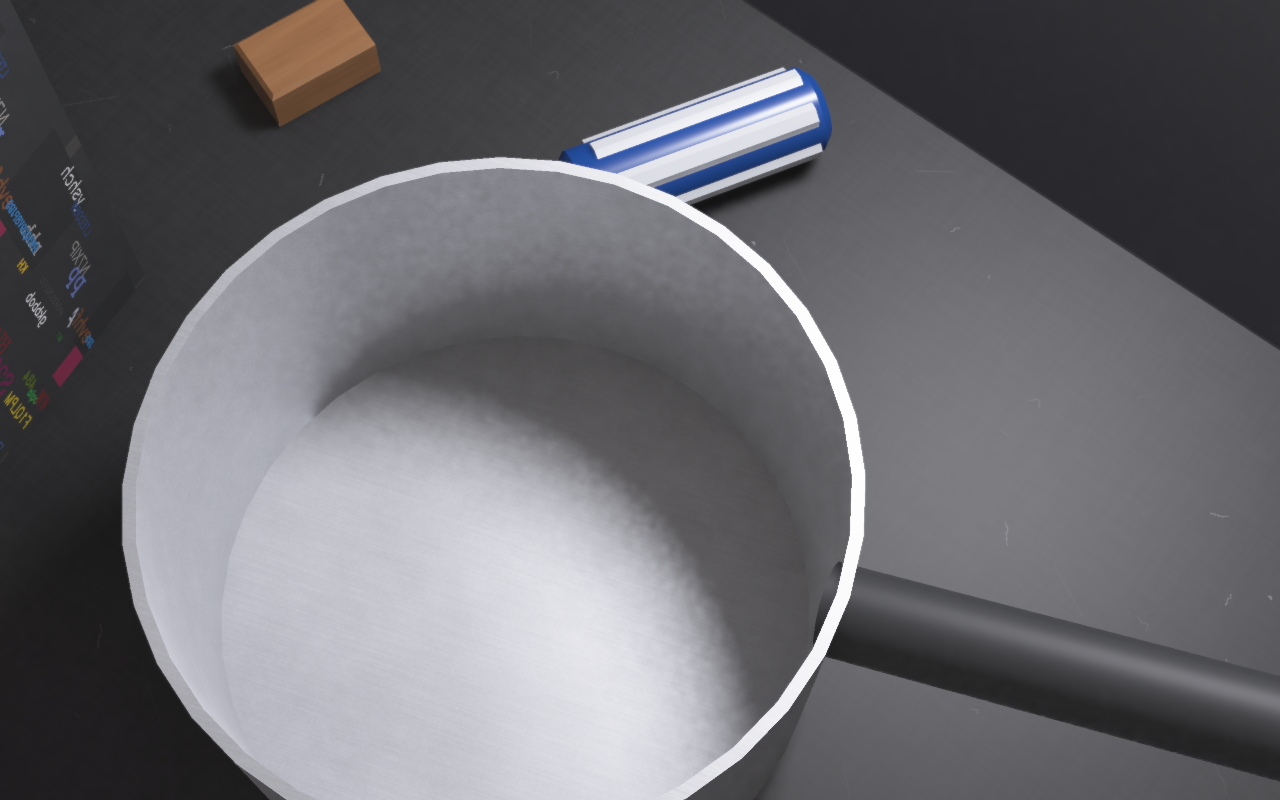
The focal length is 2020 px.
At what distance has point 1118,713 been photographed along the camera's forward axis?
1.423 feet

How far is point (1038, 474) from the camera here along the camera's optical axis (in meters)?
0.566

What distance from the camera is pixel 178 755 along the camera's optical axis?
0.533 metres

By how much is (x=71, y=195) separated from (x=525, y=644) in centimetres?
16.8

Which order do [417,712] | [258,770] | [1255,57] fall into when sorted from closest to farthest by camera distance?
1. [258,770]
2. [417,712]
3. [1255,57]

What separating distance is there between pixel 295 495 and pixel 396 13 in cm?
16.2

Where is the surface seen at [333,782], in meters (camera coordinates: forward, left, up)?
(0.526, 0.080, -0.100)

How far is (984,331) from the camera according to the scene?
58.3cm

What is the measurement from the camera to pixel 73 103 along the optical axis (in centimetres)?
61.3

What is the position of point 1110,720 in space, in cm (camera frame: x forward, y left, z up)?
(43.5, -10.1, -6.9)

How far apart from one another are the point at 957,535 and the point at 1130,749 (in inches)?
2.88

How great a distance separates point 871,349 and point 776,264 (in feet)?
0.125

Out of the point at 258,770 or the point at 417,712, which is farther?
the point at 417,712

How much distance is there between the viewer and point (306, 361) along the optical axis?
54.1 centimetres

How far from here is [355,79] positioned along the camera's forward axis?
612 millimetres

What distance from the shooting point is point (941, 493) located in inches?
22.17

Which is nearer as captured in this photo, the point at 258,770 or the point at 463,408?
the point at 258,770

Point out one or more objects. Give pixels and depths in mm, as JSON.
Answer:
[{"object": "pot", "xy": [554, 514], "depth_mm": 556}]
